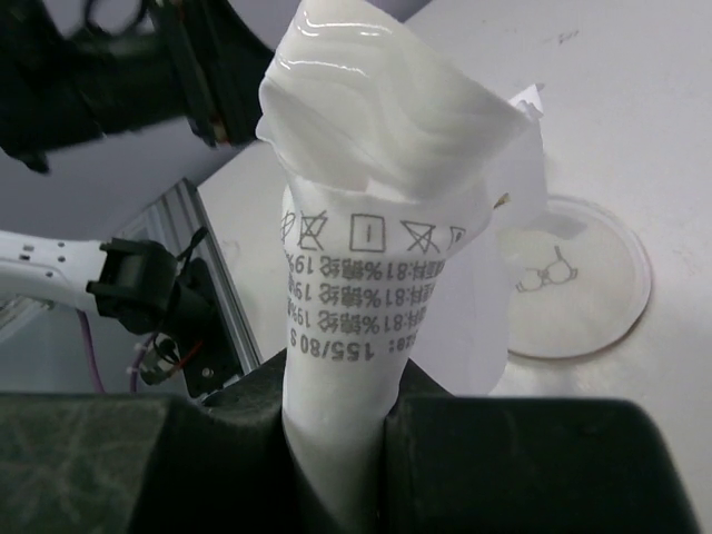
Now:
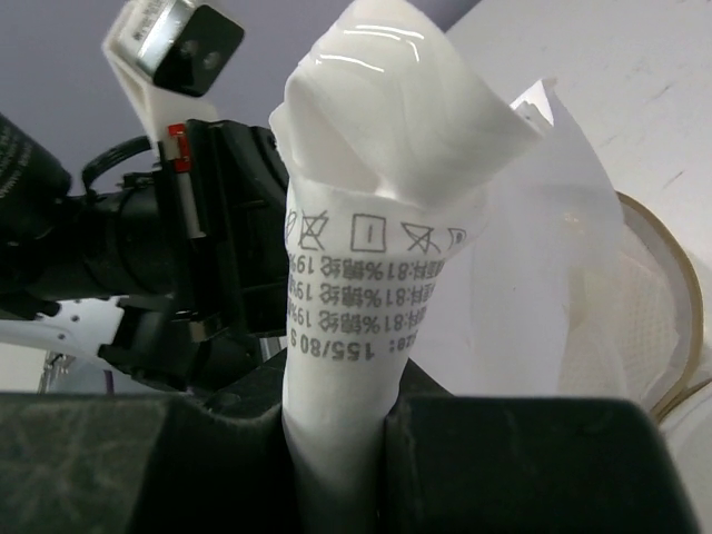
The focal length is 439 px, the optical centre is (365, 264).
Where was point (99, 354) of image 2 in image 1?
[87, 289]
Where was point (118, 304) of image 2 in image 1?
[101, 247]
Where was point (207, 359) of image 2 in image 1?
[180, 299]
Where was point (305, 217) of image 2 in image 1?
moved
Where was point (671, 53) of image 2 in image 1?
[542, 72]
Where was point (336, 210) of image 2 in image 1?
moved
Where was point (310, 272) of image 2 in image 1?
moved
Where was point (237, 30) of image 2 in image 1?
moved
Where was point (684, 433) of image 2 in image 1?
[550, 311]
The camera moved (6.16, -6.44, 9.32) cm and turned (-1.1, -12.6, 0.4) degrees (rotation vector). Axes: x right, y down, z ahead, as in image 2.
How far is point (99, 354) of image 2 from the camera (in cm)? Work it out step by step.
Same point in image 1: (87, 289)
Lens distortion: small
With the camera's turn undone = (87, 289) rotated by (1.1, 12.6, -0.4) degrees = (208, 280)
Parallax in x = 208 − 99 = 109 px
Pixels from centre = 208 − 365 = -157 px
Depth = (focal length × move right − pixels from centre × move ahead) / parallax = (439 × 6.16 − (-157) × 9.32) / 109 = (2704.24 − (-1463.24)) / 109 = 4167.48 / 109 = 38.2 cm
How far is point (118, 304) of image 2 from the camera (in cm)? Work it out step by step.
Same point in image 1: (101, 247)
Lens distortion: small
With the camera's turn undone = (101, 247) rotated by (1.1, 12.6, -0.4) degrees = (219, 242)
Parallax in x = 219 − 118 = 101 px
Pixels from centre = 219 − 365 = -146 px
Depth = (focal length × move right − pixels from centre × move ahead) / parallax = (439 × 6.16 − (-146) × 9.32) / 101 = (2704.24 − (-1360.72)) / 101 = 4064.96 / 101 = 40.2 cm
